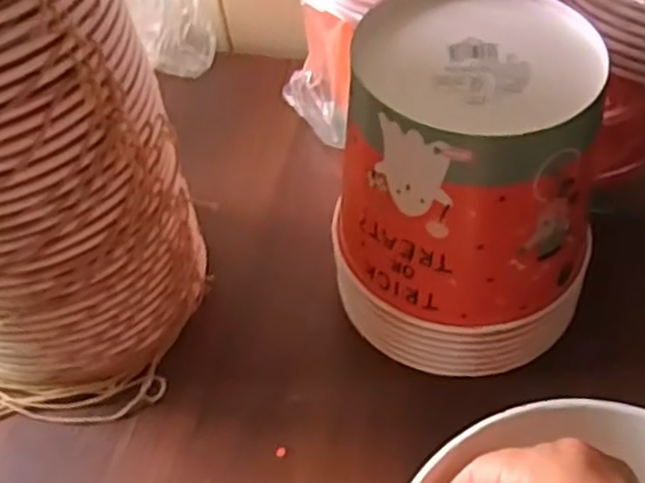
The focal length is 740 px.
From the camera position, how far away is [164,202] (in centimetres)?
44.8

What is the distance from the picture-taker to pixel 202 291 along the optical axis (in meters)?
0.52

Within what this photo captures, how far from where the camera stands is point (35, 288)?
41.8 cm

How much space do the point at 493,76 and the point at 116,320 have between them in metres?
0.26

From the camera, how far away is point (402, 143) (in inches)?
13.98

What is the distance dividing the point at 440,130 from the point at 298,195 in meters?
0.25

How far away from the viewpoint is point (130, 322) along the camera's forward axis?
464 millimetres

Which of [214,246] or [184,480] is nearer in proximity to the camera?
[184,480]

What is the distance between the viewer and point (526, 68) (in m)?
0.38

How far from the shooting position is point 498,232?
374 mm

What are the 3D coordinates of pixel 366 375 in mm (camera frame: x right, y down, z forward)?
(30, 86, 473)

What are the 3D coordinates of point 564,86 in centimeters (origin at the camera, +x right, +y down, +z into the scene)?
(12.2, -7.9, 36.5)

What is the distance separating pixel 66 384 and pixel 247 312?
0.12m

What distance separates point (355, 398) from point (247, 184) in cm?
20.3

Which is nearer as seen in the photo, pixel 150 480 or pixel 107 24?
pixel 107 24

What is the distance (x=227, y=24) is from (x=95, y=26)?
37.0 centimetres

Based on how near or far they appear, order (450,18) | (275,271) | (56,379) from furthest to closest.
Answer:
(275,271) → (56,379) → (450,18)

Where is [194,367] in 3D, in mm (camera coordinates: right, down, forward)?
(-78, 80, 482)

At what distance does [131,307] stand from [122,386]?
5.5cm

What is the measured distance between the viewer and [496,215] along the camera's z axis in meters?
0.37

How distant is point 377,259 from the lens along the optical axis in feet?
1.39

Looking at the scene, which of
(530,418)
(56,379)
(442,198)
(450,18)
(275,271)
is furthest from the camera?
(275,271)

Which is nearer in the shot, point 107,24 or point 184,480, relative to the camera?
point 107,24
